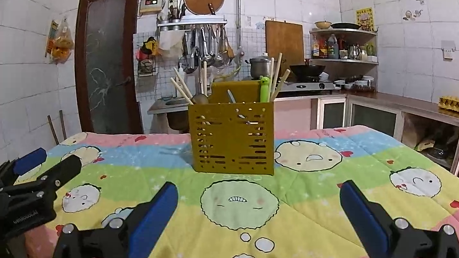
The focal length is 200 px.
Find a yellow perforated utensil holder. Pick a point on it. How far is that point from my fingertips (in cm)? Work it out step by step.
Where the fingertips would meet: at (259, 178), depth ≈ 12.9 cm
Yellow perforated utensil holder: at (231, 135), depth ≈ 33.9 cm
Ahead = object depth - fingertip depth = 33.9 - 12.9 = 21.0 cm
Right of the fingertips ≈ -4.7 cm
Down from the fingertips ≈ -1.7 cm
Distance = √(ahead² + right² + down²) = √(21.0² + (-4.7)² + (-1.7)²) = 21.6 cm
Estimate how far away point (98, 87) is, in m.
1.309
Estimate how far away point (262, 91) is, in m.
0.385
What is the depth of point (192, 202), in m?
0.259
